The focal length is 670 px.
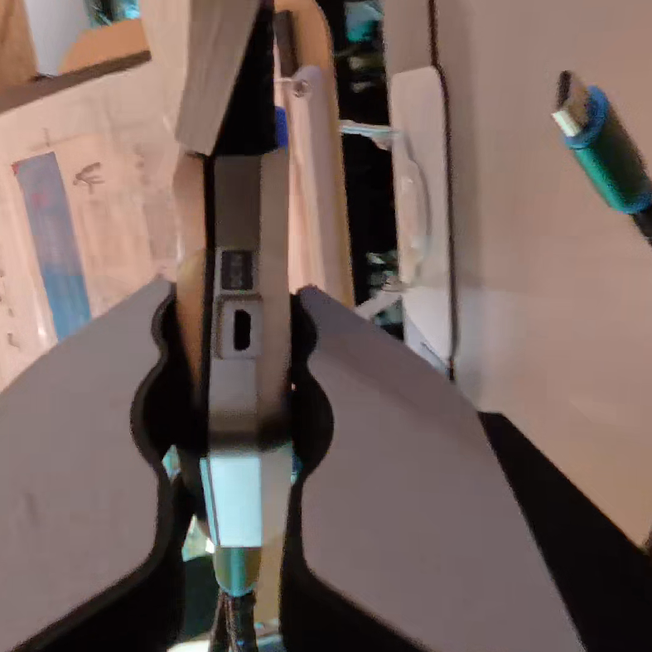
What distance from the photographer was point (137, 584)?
2.60 inches

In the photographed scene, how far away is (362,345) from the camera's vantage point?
0.356 feet

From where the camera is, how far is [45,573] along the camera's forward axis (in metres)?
0.066

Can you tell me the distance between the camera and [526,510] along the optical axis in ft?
0.267

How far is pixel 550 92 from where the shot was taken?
1.100 feet

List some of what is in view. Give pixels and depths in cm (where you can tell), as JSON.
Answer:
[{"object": "loose teal-tipped cable", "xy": [599, 148]}, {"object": "grey switch", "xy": [243, 345], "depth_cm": 10.1}]

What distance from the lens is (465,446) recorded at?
0.295 feet

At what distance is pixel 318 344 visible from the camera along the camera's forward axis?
0.107 meters

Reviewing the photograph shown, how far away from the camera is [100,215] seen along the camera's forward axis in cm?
54.4
